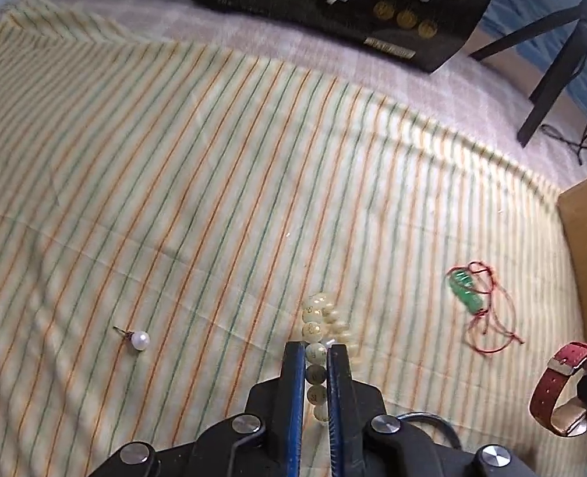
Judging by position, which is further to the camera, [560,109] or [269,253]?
[560,109]

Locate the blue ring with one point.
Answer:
(420, 417)

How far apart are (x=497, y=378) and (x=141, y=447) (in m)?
0.21

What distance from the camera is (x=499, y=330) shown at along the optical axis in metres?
0.20

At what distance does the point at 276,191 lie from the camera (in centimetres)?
19.7

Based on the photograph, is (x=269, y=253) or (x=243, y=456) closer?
(x=243, y=456)

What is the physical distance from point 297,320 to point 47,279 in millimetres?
126

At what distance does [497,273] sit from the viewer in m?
0.22

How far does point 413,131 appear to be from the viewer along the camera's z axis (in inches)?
9.80

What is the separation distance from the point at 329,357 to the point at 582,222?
11.09 inches

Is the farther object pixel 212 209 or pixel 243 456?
pixel 212 209

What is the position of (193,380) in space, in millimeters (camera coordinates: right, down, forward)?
(-45, 63, 148)

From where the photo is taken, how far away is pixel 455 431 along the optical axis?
0.17m

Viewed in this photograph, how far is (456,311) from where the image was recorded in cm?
20.0

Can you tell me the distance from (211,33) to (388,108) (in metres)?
0.15

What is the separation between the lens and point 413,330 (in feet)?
0.61

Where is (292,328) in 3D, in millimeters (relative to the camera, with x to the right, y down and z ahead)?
(-1, 43, 170)

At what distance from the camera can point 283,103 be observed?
0.22 m
